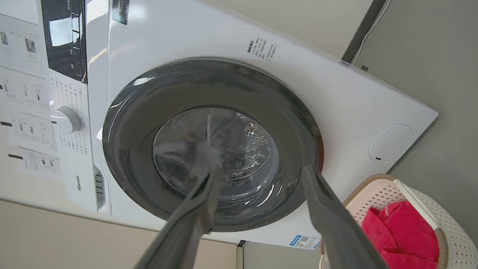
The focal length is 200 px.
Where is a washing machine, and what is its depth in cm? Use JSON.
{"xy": [177, 77], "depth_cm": 34.0}
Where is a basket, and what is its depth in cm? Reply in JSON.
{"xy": [382, 190], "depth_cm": 45.7}
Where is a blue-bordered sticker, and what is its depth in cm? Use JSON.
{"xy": [303, 242], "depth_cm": 72.1}
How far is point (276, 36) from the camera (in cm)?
34.9
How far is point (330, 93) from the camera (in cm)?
40.7
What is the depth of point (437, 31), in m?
0.527
